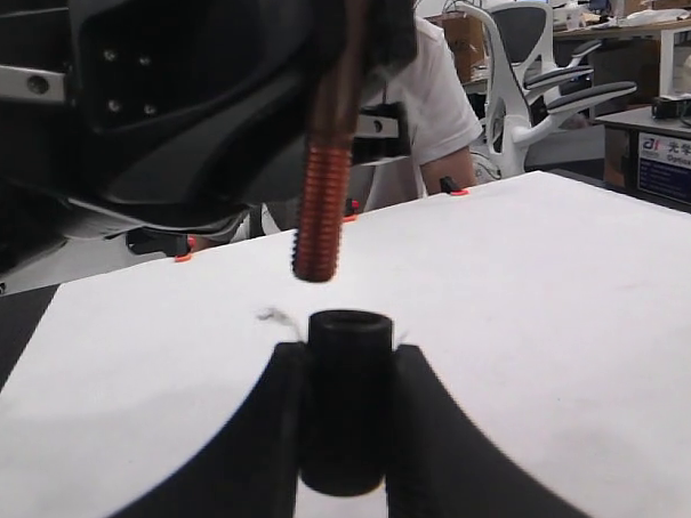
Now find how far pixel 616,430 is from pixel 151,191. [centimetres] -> Looks like 24.9 cm.
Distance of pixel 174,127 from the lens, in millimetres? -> 116 mm, roughly.
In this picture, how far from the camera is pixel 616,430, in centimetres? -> The camera is 27.7 cm from pixel 616,430.
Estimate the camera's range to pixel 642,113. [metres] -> Maybe 0.691 m.
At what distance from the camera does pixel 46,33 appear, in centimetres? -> I'd estimate 12.8 cm.
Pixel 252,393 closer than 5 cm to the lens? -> no
